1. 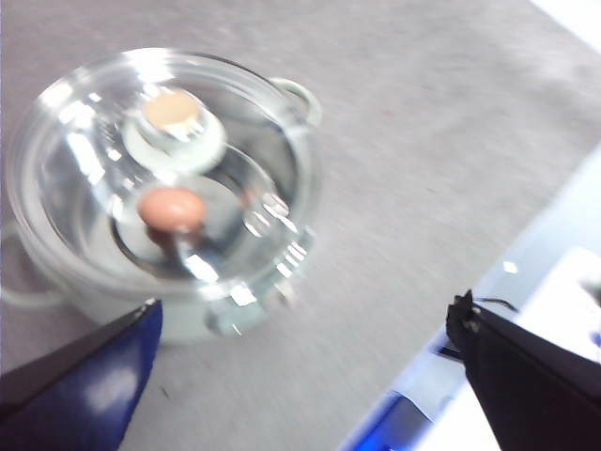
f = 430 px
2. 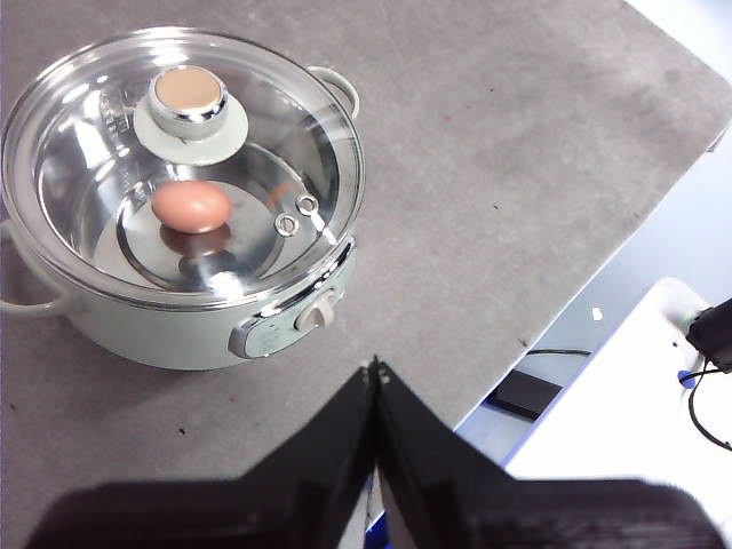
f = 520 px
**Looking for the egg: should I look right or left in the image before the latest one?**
Left

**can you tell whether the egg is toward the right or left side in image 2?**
Left

